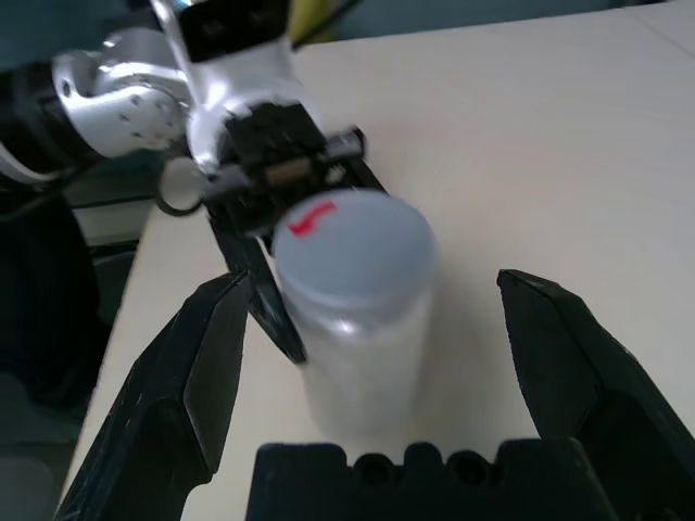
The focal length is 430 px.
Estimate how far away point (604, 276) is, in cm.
29.1
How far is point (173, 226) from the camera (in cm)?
36.9
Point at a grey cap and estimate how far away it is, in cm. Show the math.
Pixel: (353, 250)
Edge pixels: (274, 250), (434, 250)
Apparent span = 434 - 274 = 160 px
True span ≈ 4.9 cm
Depth = focal length * true span / apparent span = 430 * 4.9 / 160 = 13.2 cm
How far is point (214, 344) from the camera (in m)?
0.094
